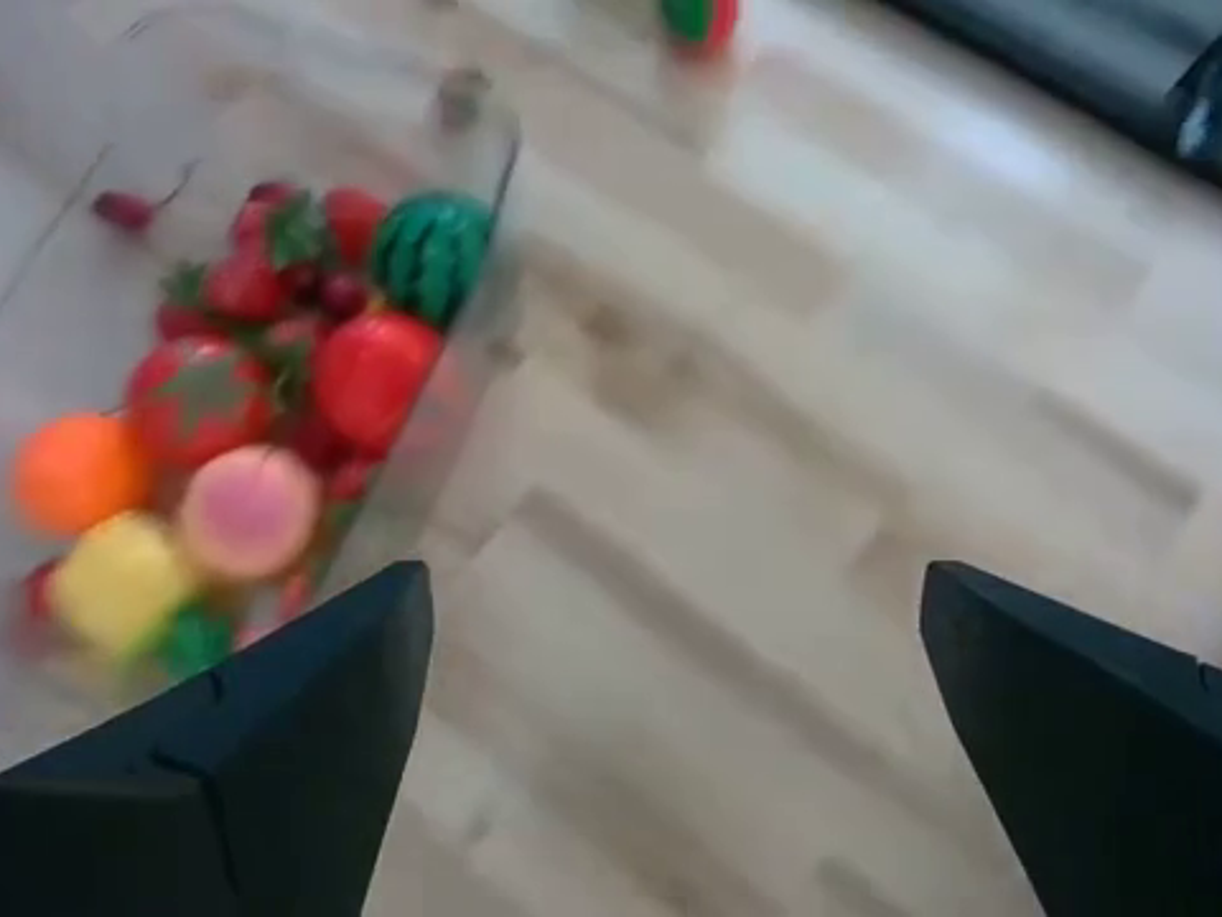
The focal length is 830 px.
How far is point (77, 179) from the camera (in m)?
0.43
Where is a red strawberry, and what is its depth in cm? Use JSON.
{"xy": [357, 212], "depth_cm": 38.2}
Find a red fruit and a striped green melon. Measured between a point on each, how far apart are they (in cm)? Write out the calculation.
Red fruit: pixel (199, 385), depth: about 33.5 cm
Striped green melon: pixel (431, 243), depth: about 34.0 cm
Difference in the image plane: about 11.0 cm
Depth difference = 34.0 - 33.5 = 0.5 cm
Distance = sqrt(difference in the image plane^2 + depth difference^2) = sqrt(11.0^2 + 0.5^2) = 11.0 cm
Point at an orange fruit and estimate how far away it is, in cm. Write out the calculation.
Location: (80, 475)
Edge pixels: (54, 420), (99, 523)
Span in the image = sqrt((99 - 54)^2 + (523 - 420)^2) = 112 px
True span: about 4.5 cm
Depth = focal length * true span / span in the image = 830 * 4.5 / 112 = 33.3 cm
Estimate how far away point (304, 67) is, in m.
0.45
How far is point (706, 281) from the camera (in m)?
0.40
